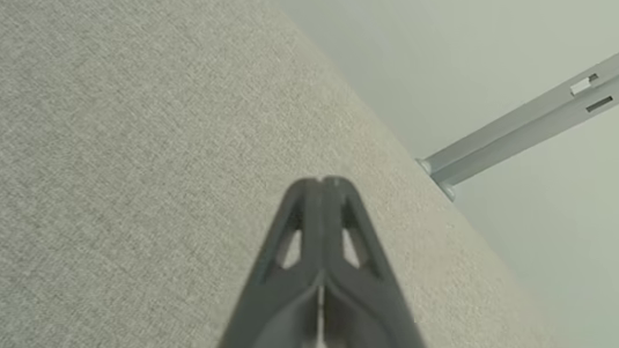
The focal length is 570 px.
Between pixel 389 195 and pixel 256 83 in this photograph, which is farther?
pixel 389 195

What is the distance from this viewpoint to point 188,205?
10.21 inches

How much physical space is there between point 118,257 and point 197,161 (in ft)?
0.238

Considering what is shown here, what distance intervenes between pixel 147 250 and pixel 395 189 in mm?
239

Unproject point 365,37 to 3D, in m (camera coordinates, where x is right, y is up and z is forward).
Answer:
(0.071, 0.176, 0.719)

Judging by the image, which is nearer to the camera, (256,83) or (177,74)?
(177,74)

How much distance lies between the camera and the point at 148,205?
0.796 feet

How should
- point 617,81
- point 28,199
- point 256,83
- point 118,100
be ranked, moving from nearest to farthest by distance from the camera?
point 28,199 → point 118,100 → point 256,83 → point 617,81

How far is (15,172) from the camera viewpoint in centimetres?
20.3

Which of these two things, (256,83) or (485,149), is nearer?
(256,83)

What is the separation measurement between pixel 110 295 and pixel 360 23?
569mm

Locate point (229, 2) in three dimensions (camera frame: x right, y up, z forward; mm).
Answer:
(-53, 116, 376)

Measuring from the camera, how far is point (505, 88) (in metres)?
0.721

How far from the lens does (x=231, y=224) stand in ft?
0.903

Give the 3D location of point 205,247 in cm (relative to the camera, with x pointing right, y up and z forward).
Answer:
(-4.7, -3.3, 25.5)

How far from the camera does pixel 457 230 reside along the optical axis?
1.589 ft

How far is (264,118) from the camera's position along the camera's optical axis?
1.115 ft

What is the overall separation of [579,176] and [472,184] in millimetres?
143

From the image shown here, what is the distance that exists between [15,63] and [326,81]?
0.821ft

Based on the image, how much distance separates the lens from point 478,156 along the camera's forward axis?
2.593ft

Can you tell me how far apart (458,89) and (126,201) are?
1.913 ft

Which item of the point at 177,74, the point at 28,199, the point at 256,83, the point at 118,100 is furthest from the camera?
the point at 256,83

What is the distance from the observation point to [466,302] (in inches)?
16.97
